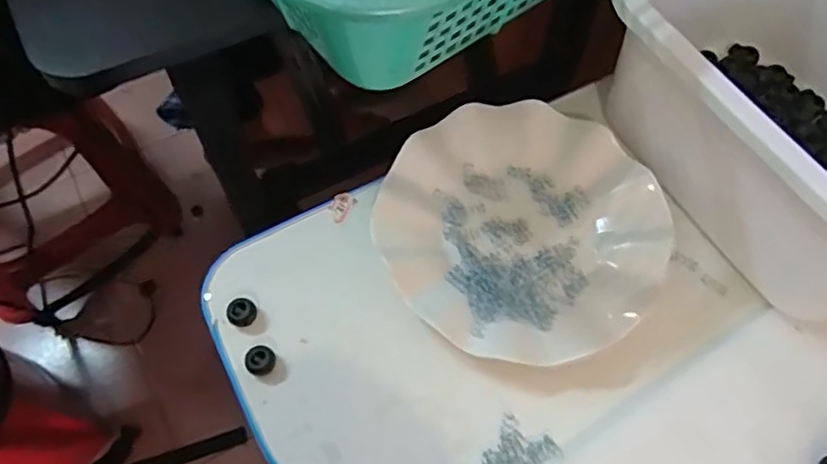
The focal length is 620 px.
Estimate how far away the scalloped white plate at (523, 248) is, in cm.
41.0
